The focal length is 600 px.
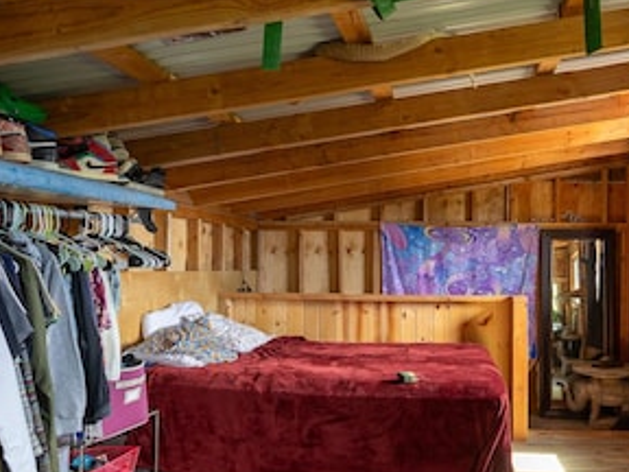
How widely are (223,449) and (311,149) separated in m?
2.00

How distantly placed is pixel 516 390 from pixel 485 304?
2.45ft

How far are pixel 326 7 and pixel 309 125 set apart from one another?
1615mm

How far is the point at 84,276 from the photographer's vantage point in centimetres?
243

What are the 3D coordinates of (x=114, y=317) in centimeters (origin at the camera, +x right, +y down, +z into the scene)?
(-75, 33, 262)

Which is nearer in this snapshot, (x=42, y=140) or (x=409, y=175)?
(x=42, y=140)

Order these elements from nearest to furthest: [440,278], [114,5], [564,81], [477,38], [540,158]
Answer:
[114,5] → [477,38] → [564,81] → [540,158] → [440,278]

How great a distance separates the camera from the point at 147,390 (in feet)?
10.6

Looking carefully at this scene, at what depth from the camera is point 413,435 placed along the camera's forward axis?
291cm

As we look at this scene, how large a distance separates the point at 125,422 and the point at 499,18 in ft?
7.68

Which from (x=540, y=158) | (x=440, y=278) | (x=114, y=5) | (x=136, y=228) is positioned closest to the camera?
(x=114, y=5)

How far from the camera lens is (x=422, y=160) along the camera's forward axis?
4685 millimetres

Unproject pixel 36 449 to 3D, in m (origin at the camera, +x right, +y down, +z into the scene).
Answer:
(-0.80, 0.65, 2.02)

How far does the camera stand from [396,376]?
10.6ft

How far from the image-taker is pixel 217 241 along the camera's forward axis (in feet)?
17.5

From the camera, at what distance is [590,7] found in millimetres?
1790

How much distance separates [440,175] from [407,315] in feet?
4.12

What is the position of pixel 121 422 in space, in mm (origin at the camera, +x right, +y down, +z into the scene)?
(-782, 807, 2793)

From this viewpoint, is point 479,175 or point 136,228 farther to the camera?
point 479,175

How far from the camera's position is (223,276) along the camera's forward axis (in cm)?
541

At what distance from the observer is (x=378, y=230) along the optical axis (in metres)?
6.03

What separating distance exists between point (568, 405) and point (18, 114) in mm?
4822

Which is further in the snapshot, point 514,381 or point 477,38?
point 514,381
